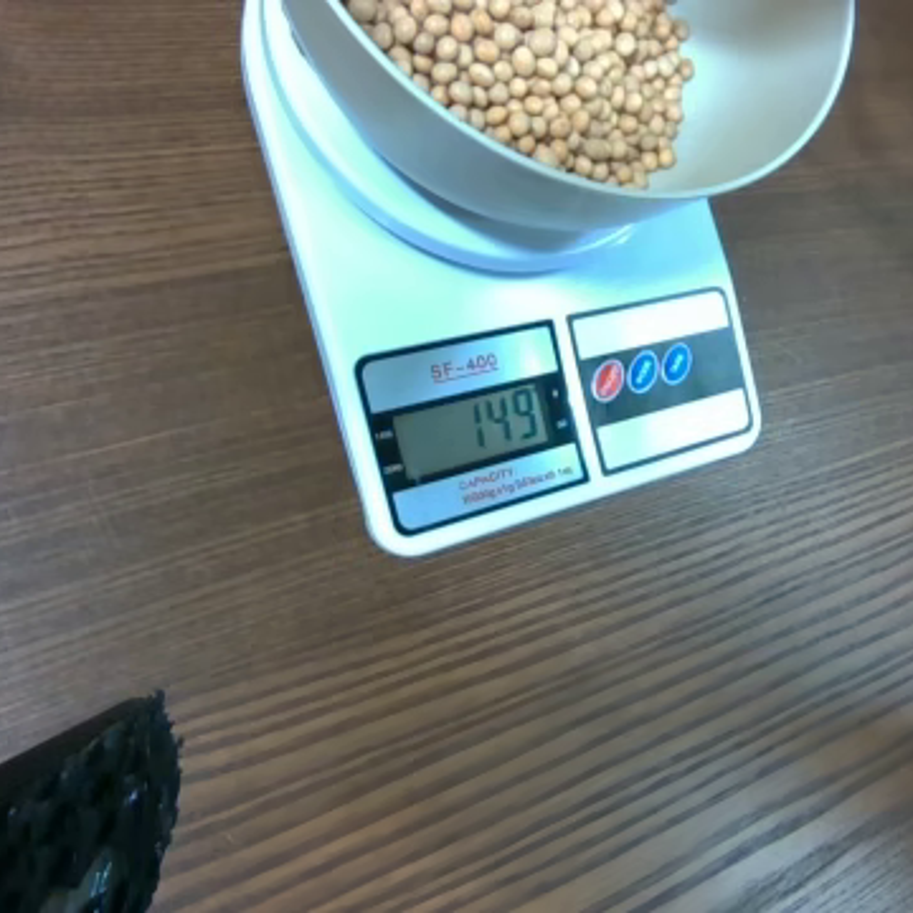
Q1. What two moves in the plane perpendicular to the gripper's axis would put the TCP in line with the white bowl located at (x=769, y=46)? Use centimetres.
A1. Right: 6 cm, up: 7 cm.

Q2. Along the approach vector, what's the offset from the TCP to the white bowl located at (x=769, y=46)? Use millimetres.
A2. 219 mm.

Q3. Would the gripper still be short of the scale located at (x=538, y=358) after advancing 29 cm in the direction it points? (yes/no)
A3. No.

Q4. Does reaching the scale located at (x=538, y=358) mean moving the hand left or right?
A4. Left.

